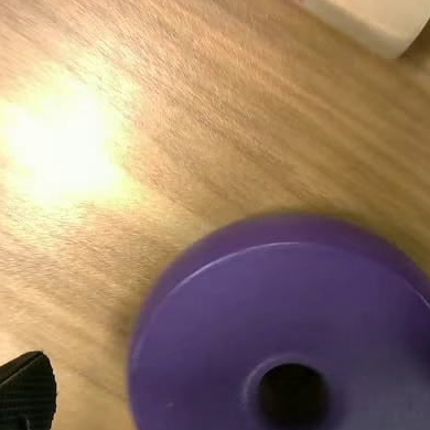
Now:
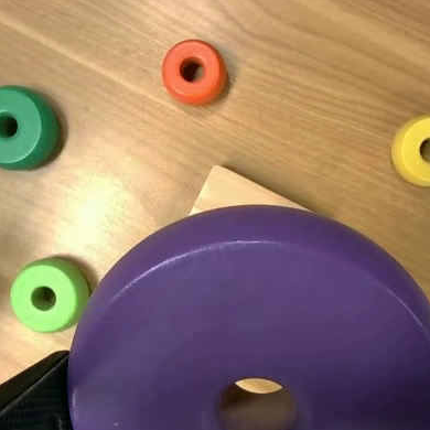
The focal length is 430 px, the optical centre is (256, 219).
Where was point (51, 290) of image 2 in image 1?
out of view
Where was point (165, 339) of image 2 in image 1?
moved
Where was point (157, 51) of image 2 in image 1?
out of view
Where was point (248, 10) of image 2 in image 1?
out of view
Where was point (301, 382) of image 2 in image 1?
moved
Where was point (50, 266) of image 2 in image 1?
out of view
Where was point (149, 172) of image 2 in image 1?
out of view
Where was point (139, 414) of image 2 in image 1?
moved
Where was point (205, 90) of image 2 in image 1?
out of view
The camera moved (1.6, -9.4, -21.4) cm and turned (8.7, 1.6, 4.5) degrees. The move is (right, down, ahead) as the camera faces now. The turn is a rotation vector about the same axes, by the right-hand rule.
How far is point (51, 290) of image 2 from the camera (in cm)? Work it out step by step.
Same point in image 1: out of view, so can't triangulate
Estimated depth ~ 31.2 cm
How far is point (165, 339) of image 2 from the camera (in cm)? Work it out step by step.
Same point in image 1: it moved, so can't triangulate
Estimated depth ~ 7.7 cm
